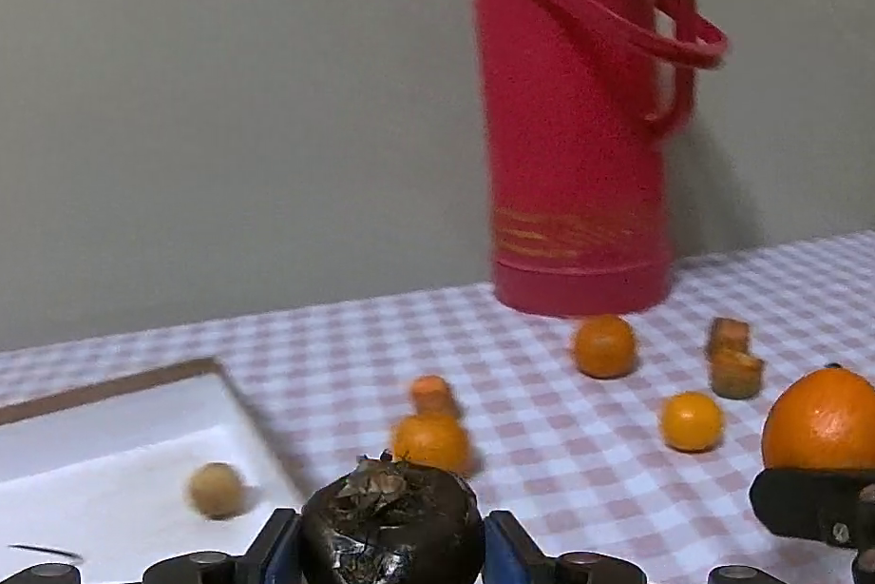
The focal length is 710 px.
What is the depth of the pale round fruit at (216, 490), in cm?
33.8
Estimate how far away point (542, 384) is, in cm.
43.7
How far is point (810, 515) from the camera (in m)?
0.157
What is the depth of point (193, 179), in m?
0.619
